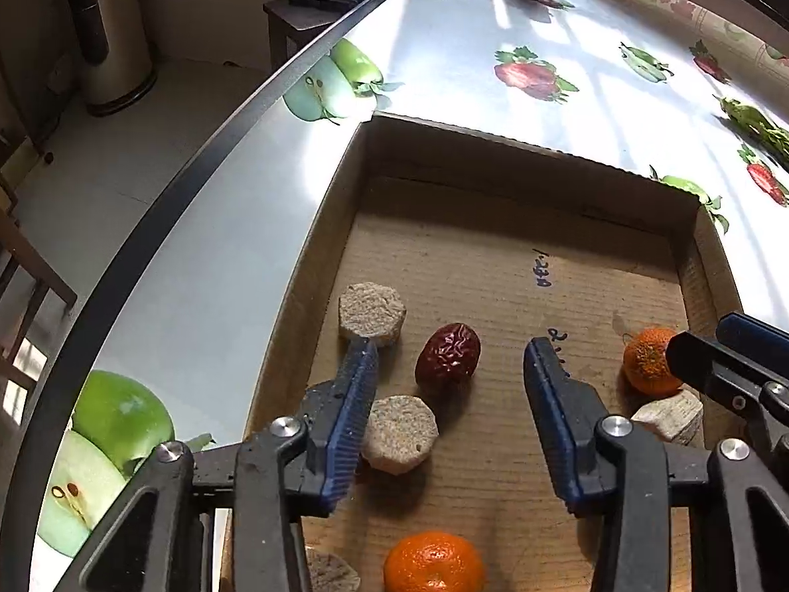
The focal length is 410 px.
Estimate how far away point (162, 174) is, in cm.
109.4
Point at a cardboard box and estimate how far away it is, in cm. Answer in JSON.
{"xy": [451, 217], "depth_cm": 21.2}
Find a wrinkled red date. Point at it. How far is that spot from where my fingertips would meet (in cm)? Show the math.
Where the fingertips would meet: at (450, 347), depth ≈ 13.1 cm
Wrinkled red date: at (447, 358), depth ≈ 14.9 cm
Forward = object depth - fingertip depth = 14.9 - 13.1 = 1.8 cm
Right of the fingertips ≈ -0.1 cm
Down from the fingertips ≈ 0.9 cm
Straight-line distance = sqrt(forward^2 + right^2 + down^2) = sqrt(1.8^2 + (-0.1)^2 + 0.9^2) = 2.0 cm
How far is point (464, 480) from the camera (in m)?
0.14
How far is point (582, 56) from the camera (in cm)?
37.6
